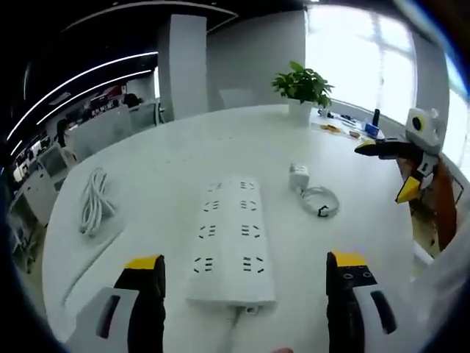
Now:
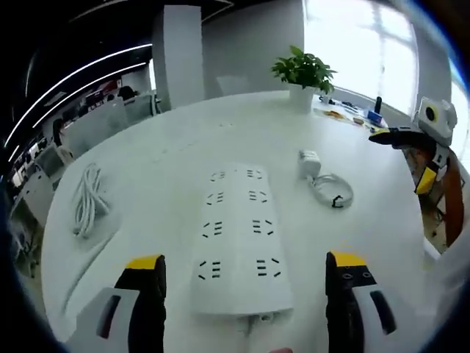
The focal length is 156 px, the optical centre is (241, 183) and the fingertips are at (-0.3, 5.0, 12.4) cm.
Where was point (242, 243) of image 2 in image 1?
[232, 243]
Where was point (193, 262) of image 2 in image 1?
[189, 258]
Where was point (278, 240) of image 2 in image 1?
[264, 242]
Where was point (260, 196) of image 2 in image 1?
[250, 205]
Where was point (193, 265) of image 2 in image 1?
[189, 260]
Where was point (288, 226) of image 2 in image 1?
[275, 231]
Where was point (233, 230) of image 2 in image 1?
[225, 233]
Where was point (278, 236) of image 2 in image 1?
[264, 239]
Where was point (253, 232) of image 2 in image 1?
[242, 235]
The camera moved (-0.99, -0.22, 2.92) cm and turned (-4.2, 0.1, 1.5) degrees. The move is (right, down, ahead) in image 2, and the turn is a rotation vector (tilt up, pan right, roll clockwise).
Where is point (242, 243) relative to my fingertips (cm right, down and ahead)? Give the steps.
In image 1: (232, 243)
Lens distortion: small
With the camera's turn undone = (232, 243) rotated by (4.2, -0.1, -1.5) degrees = (233, 230)
Parallax in y = 230 - 243 = -13 px
Pixels from centre = 230 - 183 = 47 px
Depth = (focal length * move down - pixels from centre * move ahead) / parallax = (156 * (-0.22) - 47 * 2.92) / (-13) = (-34.32 - 137.24) / (-13) = -171.56 / (-13) = 13.2 cm
Right of the camera ~ 0.1 cm
Down from the camera ~ 5.3 cm
Offset = (right, down, depth) - fingertips = (0.1, 5.3, 13.2) - (-0.3, 5.0, 12.4) = (0.4, 0.3, 0.8) cm
Between the fingers? maybe
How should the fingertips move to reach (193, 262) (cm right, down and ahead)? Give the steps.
In image 1: (189, 258)
Lens distortion: large, but it has little effect on this depth
With the camera's turn undone = (189, 258) rotated by (4.2, -0.1, -1.5) degrees = (192, 246)
Parallax in y = 246 - 262 = -16 px
Pixels from centre = 246 - 183 = 63 px
Depth = (focal length * move down - pixels from centre * move ahead) / parallax = (156 * (-0.22) - 63 * 2.92) / (-16) = (-34.32 - 183.96) / (-16) = -218.28 / (-16) = 13.6 cm
Right of the camera ~ -4.8 cm
Down from the camera ~ 7.9 cm
Offset = (right, down, depth) - fingertips = (-4.8, 7.9, 13.6) - (-0.3, 5.0, 12.4) = (-4.5, 2.9, 1.2) cm
Between the fingers? no
